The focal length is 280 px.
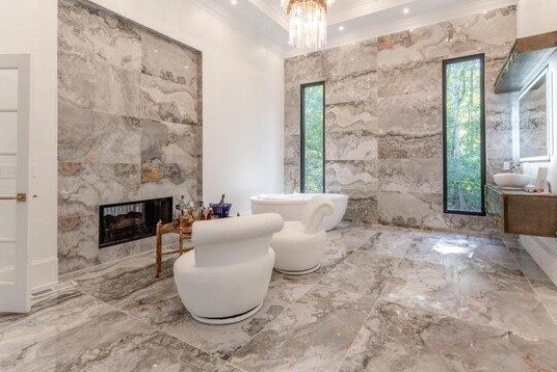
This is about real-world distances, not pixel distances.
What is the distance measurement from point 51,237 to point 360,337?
3.08 metres

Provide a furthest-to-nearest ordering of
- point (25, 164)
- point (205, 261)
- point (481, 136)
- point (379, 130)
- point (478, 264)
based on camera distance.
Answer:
point (379, 130), point (481, 136), point (478, 264), point (25, 164), point (205, 261)

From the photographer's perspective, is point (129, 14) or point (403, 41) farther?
point (403, 41)

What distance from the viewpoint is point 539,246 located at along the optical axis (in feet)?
9.67

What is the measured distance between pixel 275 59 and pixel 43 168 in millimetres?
4587

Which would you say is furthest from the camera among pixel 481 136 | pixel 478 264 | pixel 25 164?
pixel 481 136

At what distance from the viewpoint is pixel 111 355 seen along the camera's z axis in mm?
1758

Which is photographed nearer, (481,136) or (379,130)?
(481,136)

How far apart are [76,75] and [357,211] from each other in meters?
4.70

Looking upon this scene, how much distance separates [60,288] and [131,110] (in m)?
2.12

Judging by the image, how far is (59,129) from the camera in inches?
120

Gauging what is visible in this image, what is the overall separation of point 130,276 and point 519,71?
196 inches

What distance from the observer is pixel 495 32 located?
4065 mm

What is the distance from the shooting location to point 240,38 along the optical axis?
5.08m

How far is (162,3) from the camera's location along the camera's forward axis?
3.86 metres

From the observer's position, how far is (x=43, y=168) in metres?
2.91

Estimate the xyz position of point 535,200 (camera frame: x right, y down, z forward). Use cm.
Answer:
(250, 13, 252)

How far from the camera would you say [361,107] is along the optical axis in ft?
17.4

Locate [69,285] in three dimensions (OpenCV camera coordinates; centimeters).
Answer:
(-202, 96, 288)

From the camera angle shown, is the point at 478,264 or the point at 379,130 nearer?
the point at 478,264

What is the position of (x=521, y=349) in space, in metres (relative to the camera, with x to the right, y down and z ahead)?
(1.49, 1.00, 1.62)

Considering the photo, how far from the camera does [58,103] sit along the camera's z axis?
302 cm

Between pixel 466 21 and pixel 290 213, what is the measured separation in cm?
425
